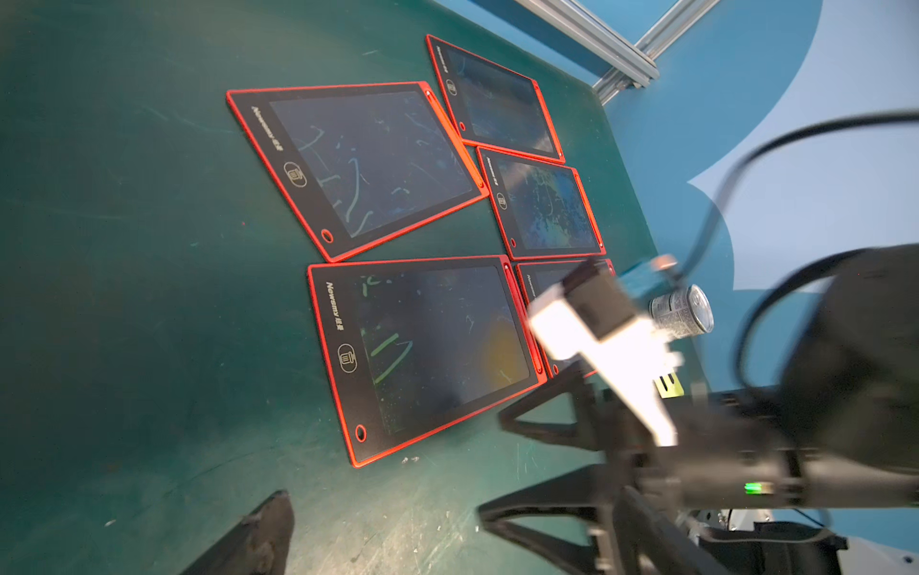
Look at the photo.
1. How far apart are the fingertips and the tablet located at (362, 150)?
Approximately 11.3 inches.
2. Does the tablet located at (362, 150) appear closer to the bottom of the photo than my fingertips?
No.
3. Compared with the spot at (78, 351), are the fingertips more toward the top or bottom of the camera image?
Bottom.
